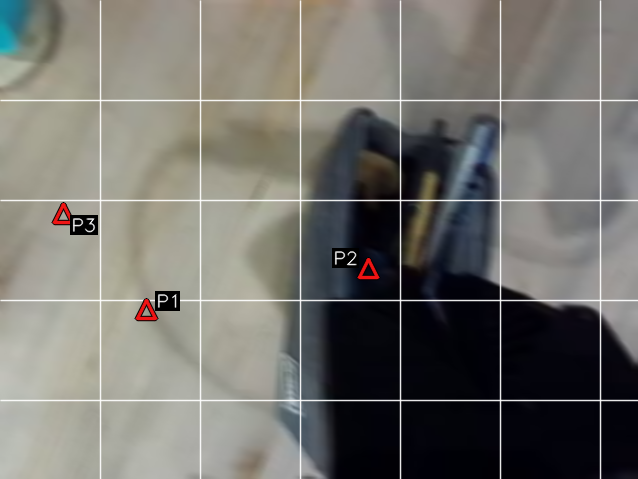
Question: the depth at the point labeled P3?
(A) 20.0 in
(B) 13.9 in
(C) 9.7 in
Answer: B

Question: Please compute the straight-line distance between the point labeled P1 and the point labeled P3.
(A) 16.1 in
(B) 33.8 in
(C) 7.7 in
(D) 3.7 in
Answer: D

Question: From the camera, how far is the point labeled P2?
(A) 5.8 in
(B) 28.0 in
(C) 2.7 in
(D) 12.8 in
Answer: D

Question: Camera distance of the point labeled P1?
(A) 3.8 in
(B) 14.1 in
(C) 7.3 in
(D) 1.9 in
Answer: B

